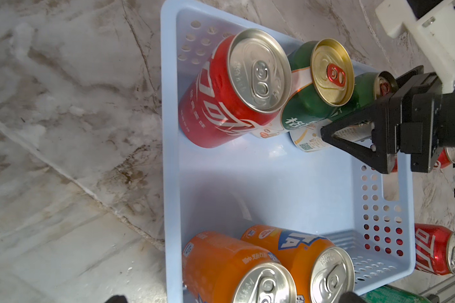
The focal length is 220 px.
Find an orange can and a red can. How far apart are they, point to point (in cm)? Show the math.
Orange can: at (240, 284), depth ≈ 14.1 cm
Red can: at (237, 93), depth ≈ 14.3 cm
Gap across the image ≈ 11.6 cm
Depth gap = 14.3 - 14.1 = 0.2 cm
Straight-line distance = sqrt(gap across the image^2 + depth gap^2) = sqrt(11.6^2 + 0.2^2) = 11.6 cm
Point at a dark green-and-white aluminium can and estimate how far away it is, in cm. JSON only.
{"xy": [321, 66], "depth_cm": 18.1}
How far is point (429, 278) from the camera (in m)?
0.496
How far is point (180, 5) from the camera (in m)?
0.158
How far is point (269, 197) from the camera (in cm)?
28.8
